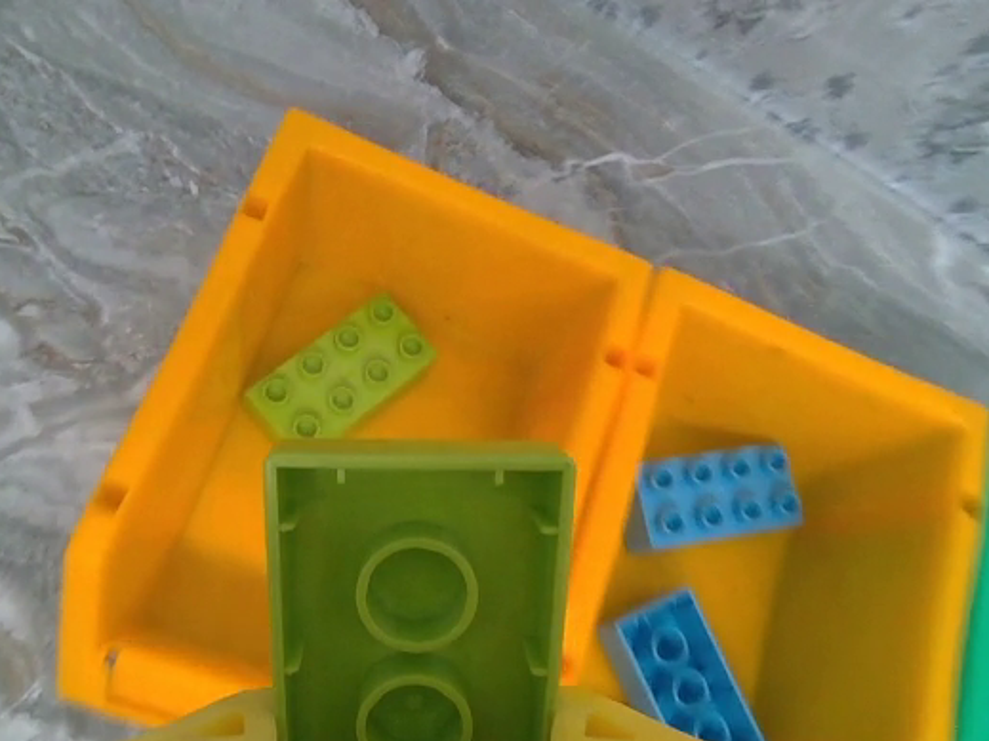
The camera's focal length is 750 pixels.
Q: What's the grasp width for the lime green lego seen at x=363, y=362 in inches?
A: 1.2 in
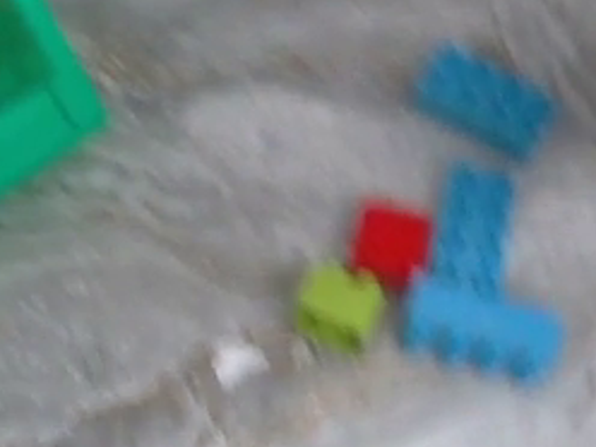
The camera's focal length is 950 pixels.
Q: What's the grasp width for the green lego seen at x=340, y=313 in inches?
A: 1.3 in
